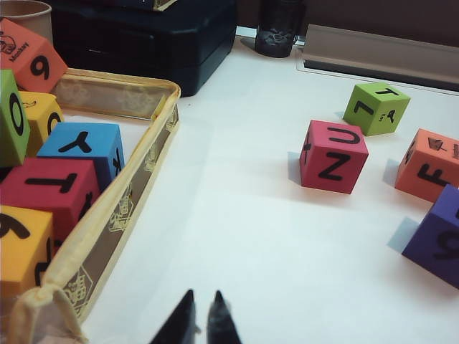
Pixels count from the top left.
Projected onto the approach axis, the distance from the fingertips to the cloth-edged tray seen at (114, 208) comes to 10.9 cm.
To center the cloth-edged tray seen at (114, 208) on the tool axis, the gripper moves 7.1 cm to the left and 4.4 cm down.
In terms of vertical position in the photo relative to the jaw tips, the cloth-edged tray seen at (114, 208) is further up.
